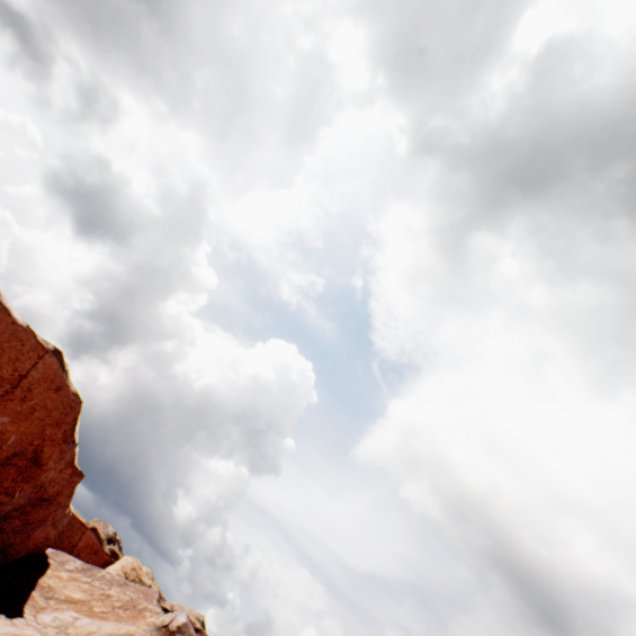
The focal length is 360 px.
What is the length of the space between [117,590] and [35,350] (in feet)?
68.5

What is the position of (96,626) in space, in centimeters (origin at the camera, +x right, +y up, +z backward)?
(-1228, -1705, -2069)

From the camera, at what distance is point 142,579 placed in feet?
139

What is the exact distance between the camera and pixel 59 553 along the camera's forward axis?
28.4 m

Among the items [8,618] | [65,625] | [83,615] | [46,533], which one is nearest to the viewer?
[8,618]

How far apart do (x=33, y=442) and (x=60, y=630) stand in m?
9.88

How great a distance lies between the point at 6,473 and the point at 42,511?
24.8ft

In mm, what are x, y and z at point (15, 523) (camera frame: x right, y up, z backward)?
(-18966, -12852, -23248)

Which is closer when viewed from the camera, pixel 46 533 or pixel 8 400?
pixel 8 400

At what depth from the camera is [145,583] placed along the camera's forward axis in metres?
42.4

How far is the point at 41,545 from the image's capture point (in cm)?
2593

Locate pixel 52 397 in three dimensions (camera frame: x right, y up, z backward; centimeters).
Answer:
(-1286, -383, -1776)

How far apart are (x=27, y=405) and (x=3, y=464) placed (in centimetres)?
441

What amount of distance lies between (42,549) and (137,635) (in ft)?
39.2

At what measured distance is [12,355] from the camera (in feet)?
48.8

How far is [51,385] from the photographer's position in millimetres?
17341

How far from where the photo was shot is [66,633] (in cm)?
1933

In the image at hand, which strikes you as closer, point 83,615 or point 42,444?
point 42,444

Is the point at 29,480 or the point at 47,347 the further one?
the point at 29,480

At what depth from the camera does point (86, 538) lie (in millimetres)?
37777

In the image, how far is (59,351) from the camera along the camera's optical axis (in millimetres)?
17253

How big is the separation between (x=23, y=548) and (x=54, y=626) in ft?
25.4

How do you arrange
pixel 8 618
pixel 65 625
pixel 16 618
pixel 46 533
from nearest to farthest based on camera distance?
pixel 8 618
pixel 16 618
pixel 65 625
pixel 46 533
